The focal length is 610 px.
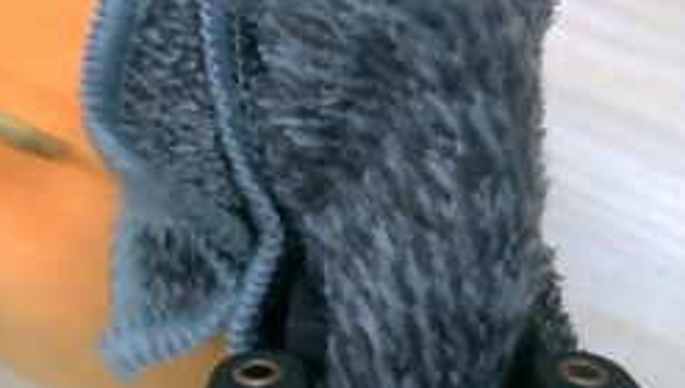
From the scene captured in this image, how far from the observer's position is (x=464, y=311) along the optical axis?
0.068 m

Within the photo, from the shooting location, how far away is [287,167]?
3.18 inches

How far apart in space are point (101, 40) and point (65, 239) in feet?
0.103

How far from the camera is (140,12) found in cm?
9.0

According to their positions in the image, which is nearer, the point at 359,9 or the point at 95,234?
the point at 359,9

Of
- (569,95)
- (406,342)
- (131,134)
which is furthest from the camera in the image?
(569,95)

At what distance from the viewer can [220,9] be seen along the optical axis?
86 mm

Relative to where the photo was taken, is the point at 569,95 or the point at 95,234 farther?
the point at 569,95

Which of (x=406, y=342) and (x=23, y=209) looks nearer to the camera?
(x=406, y=342)

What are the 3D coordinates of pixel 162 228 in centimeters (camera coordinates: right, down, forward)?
(-2.6, 0.5, 8.6)

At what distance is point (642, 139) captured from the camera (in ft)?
0.634

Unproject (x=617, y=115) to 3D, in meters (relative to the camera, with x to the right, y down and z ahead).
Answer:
(0.088, -0.025, 0.197)

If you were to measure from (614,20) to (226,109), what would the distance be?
0.568 ft

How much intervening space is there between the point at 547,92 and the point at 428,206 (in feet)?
0.481

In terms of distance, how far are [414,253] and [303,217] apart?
0.67 inches

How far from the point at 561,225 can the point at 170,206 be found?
13.5cm

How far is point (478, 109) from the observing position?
0.071m

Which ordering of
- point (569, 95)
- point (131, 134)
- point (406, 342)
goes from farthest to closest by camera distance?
point (569, 95) > point (131, 134) > point (406, 342)

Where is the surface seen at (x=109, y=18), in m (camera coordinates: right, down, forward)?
(-0.034, -0.026, 0.089)

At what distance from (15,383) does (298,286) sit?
0.139 m

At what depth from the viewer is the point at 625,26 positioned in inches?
8.24

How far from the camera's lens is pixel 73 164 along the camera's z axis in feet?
0.314

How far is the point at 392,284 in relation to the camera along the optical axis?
0.232ft
